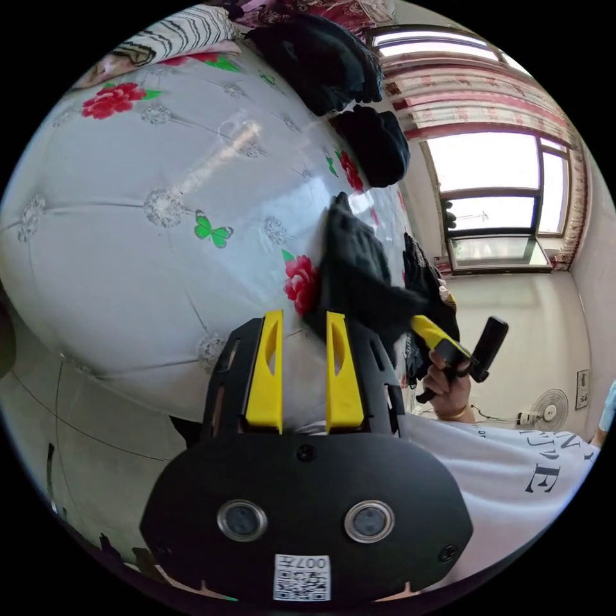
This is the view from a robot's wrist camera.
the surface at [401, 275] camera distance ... 0.821 metres
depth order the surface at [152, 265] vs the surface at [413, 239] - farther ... The surface at [413, 239]
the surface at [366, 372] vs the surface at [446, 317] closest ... The surface at [366, 372]
